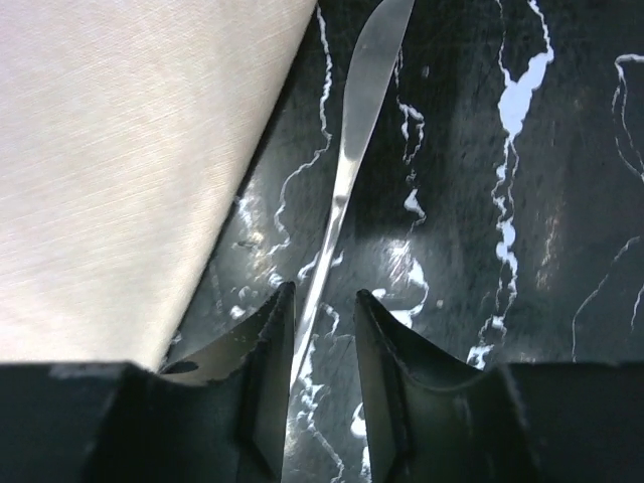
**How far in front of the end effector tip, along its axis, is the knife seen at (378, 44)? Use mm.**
60 millimeters more.

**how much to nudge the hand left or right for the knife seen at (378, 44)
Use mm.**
From here, 20 millimeters to the right.

